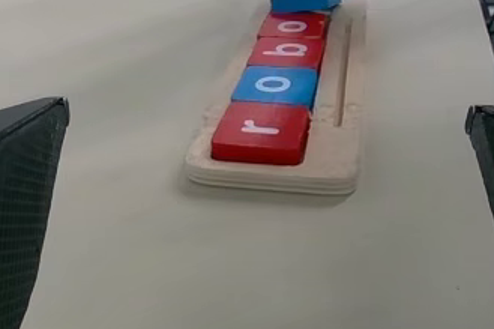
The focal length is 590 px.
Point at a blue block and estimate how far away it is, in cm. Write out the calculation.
Pixel: (266, 84)
Opposite edges: (239, 82), (315, 88)
Size in pixels = √((315 - 239)² + (88 - 82)²) = 76 px
Physical size ≈ 3.2 cm
Distance = focal length × physical size / size in pixels = 590 × 3.2 / 76 = 24.8 cm
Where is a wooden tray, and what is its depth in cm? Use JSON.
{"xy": [326, 172], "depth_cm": 19.3}
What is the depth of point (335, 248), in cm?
17.3
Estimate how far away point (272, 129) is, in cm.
21.1
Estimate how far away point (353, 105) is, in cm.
22.8
